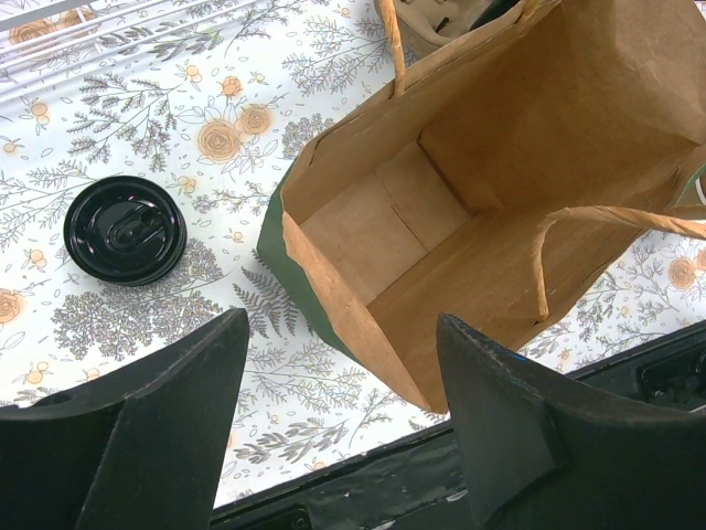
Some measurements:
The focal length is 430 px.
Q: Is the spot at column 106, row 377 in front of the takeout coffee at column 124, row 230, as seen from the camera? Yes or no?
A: Yes.
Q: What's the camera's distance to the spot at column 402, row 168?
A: ~450 mm.
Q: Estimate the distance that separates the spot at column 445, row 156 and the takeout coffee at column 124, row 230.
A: ~307 mm.
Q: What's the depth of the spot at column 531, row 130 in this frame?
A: ~318 mm.
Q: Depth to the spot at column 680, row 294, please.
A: ~524 mm.
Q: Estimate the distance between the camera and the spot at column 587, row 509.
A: ~61 mm.
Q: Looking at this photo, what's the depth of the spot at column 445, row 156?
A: ~434 mm.
